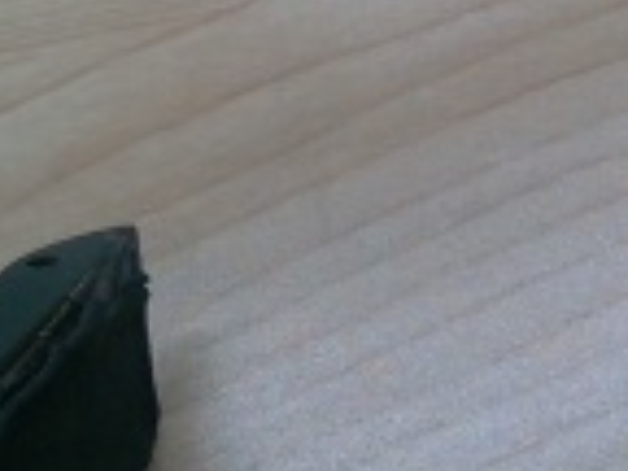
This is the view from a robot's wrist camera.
Relative to the camera, the surface at (111, 10) sits at a depth of 13 centimetres.
Relative to the camera, the surface at (2, 298) sits at a depth of 7 centimetres.
Relative to the camera, the surface at (285, 106) sits at a depth of 12 centimetres.
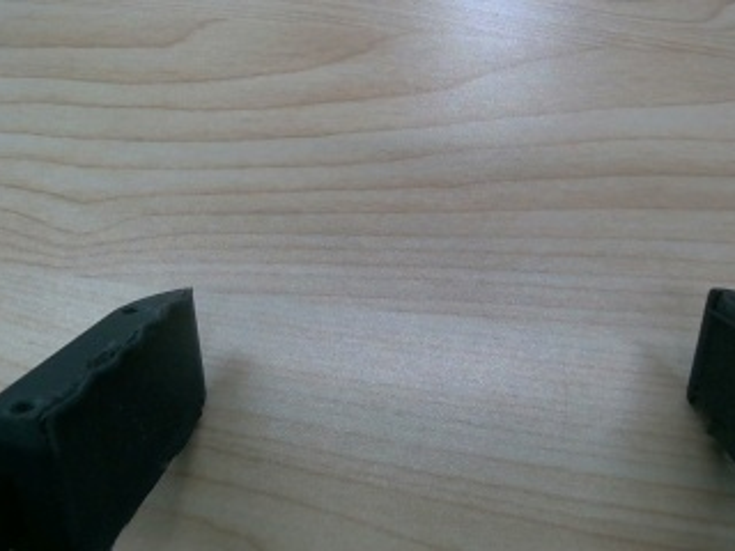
Relative to the camera, the surface at (511, 65) sits at a depth of 13 centimetres.
Relative to the camera, the surface at (637, 189) sits at a depth of 11 centimetres.
Relative to the camera, the surface at (325, 515) sits at a depth of 9 centimetres.
